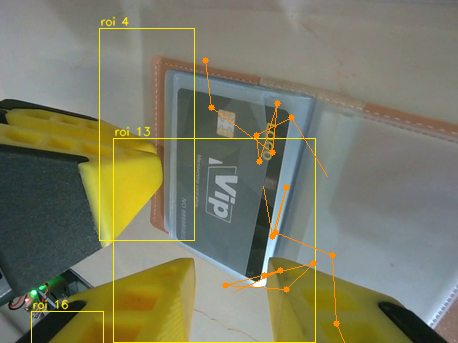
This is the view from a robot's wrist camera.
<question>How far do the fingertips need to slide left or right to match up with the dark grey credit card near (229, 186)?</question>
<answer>Left: 0.1 centimeters</answer>
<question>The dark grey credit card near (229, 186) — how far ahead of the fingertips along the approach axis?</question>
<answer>4.1 centimeters</answer>
